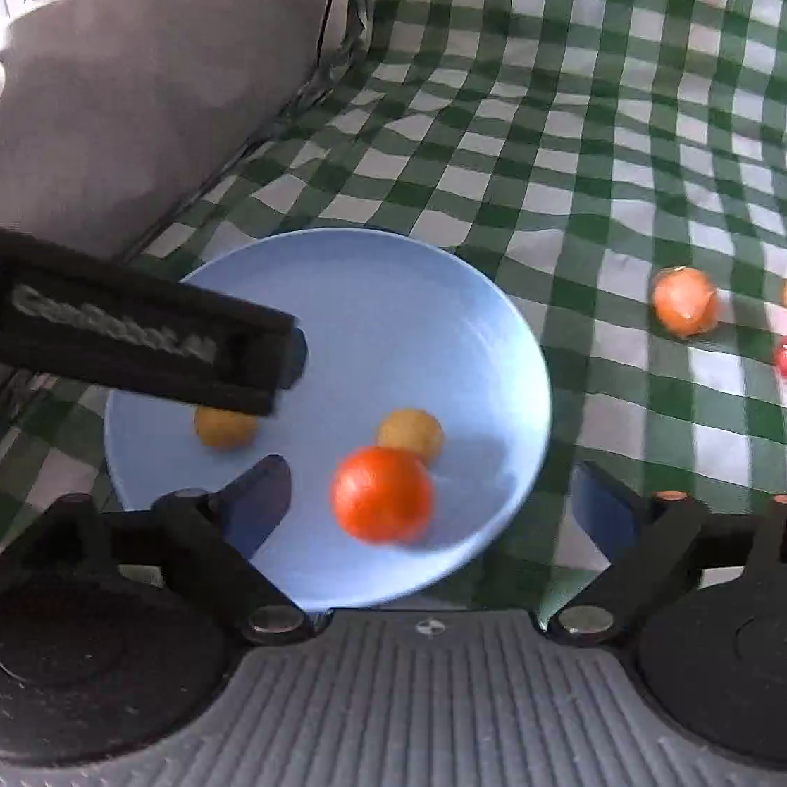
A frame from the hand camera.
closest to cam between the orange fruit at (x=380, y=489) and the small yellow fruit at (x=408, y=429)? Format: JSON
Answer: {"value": "orange fruit"}
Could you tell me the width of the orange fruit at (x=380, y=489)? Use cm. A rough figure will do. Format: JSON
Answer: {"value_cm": 4}
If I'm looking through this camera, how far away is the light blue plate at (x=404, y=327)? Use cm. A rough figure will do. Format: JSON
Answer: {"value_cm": 26}
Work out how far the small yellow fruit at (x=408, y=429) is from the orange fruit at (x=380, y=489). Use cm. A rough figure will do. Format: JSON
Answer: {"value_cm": 4}
